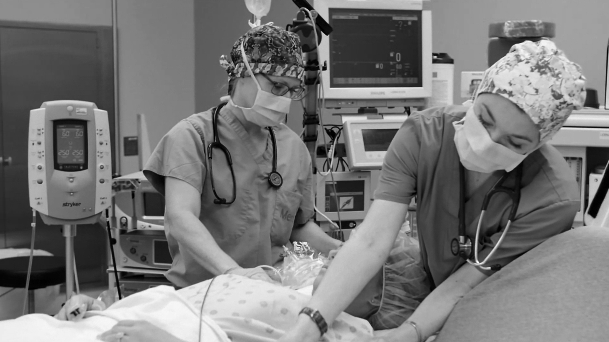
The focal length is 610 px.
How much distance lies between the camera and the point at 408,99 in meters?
2.58

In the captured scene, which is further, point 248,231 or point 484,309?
point 248,231

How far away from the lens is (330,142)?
2697mm

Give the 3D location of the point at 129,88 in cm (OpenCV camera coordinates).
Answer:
(-115, -54, 400)

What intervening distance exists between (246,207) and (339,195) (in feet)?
2.13

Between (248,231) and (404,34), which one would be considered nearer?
(248,231)

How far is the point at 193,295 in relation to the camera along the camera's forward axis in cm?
139

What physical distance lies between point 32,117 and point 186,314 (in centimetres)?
142

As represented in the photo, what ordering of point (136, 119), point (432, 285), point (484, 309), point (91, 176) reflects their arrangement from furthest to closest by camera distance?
point (136, 119) → point (91, 176) → point (432, 285) → point (484, 309)

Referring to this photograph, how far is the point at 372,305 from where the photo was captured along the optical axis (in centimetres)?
145

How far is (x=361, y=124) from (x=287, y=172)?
597 mm

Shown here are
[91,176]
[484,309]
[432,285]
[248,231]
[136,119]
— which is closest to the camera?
[484,309]

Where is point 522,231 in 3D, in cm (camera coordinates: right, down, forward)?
(48, 13, 134)

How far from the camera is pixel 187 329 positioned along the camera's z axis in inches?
48.5

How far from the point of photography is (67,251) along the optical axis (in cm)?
240

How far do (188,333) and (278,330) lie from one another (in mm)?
183

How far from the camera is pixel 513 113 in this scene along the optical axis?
1.25 meters

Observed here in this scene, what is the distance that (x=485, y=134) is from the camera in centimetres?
129

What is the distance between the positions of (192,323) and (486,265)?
66 centimetres

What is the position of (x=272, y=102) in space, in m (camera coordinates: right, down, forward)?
(-0.10, -0.20, 1.83)

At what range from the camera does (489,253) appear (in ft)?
4.47

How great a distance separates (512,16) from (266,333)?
2700 mm

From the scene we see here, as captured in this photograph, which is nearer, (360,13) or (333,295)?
(333,295)
